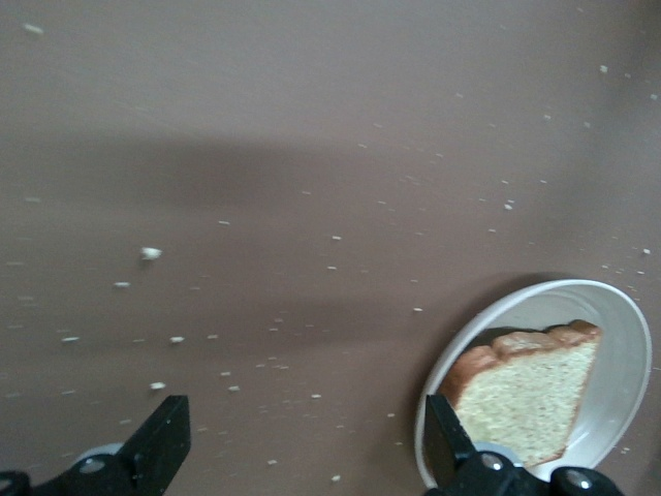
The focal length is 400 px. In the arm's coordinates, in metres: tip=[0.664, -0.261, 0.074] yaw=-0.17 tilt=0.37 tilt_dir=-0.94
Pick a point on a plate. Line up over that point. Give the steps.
Plate: at (620, 304)
Spot straight below the gripper: (278, 311)
Error right in the image ≈ 0.264 m
Error up in the image ≈ -0.032 m
Image right, in the arm's axes = (cos(yaw), sin(yaw)) = (cos(-0.17), sin(-0.17)) = (0.986, -0.169)
Image up, in the arm's axes = (-sin(yaw), cos(yaw)) = (0.169, 0.986)
Move = error right × image right + error up × image up = 0.264 × (0.986, -0.169) + (-0.032) × (0.169, 0.986) = (0.255, -0.076) m
Target = tip + move = (0.664, -0.261) + (0.255, -0.076) = (0.919, -0.337) m
Length of the move = √(0.255² + (-0.076)²) = 0.266 m
Lined up before the move (within 0.02 m)? 0.266 ≥ 0.02, so no
